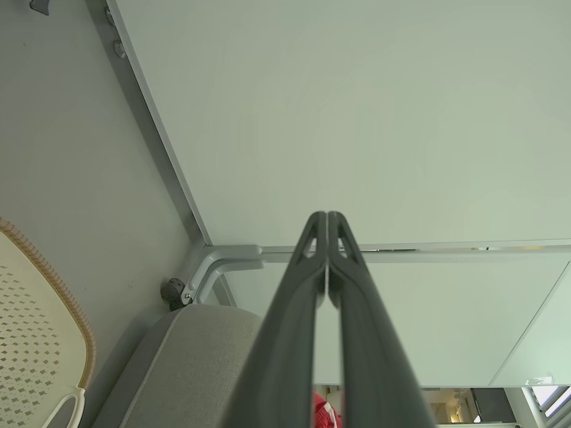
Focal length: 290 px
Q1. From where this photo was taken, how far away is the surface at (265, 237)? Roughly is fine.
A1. 93 centimeters

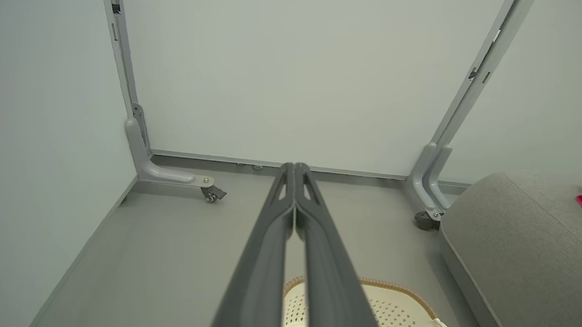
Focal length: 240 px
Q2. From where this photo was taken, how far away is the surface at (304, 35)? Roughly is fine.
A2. 60 centimeters

